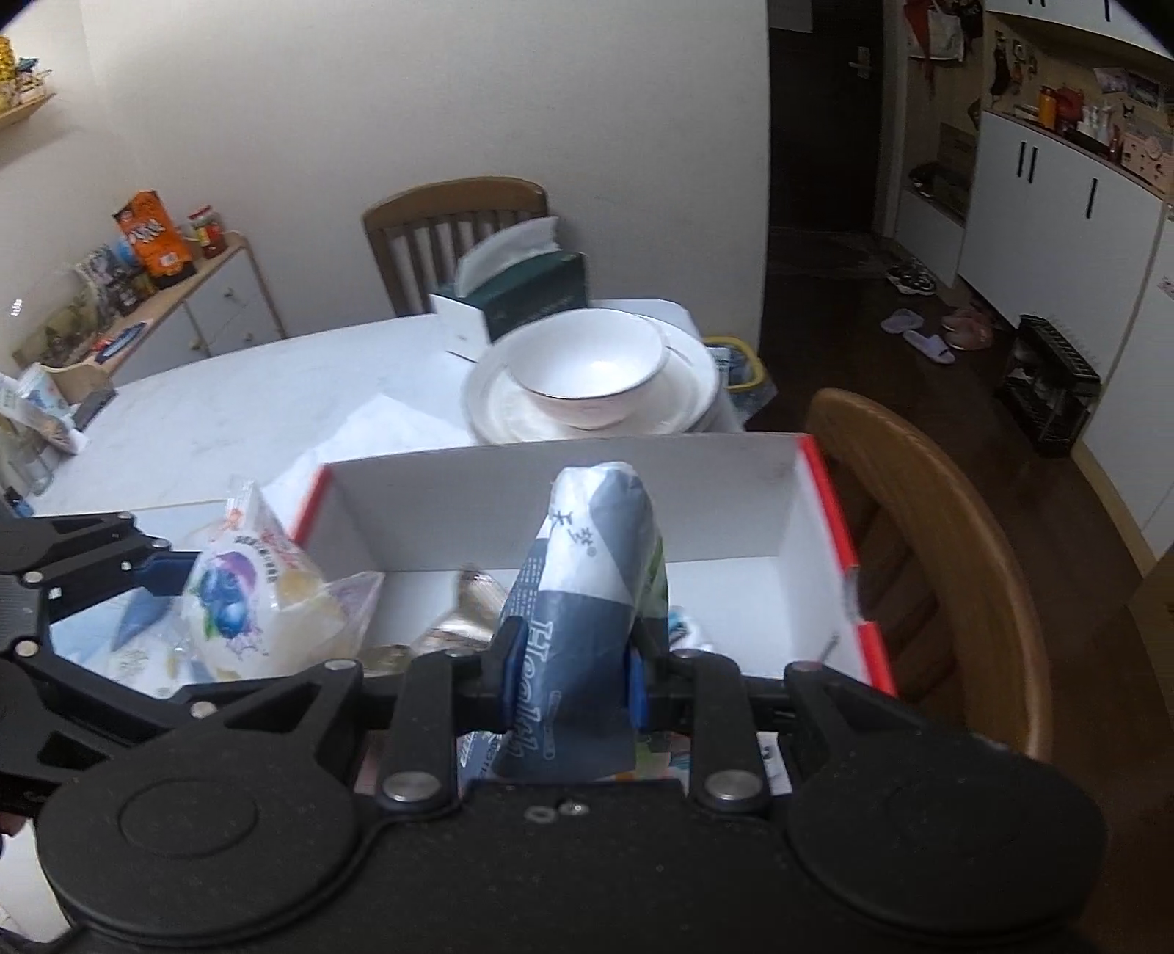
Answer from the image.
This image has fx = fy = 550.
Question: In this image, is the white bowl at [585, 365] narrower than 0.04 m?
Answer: Nope.

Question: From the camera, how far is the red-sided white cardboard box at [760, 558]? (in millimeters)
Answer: 350

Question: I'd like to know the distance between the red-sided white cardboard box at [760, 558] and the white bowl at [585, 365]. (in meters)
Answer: 0.196

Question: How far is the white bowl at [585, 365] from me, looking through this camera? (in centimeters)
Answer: 41.7

